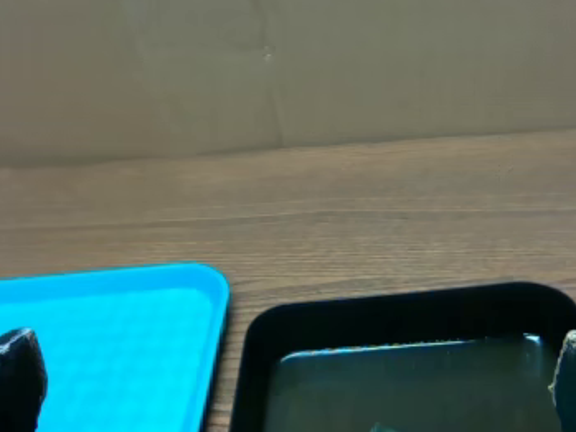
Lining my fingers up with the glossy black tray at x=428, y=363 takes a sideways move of 7.6 cm to the right.
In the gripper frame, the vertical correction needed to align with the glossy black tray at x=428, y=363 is 16.8 cm down.
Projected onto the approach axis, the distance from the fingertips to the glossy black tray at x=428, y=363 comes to 16.7 cm.
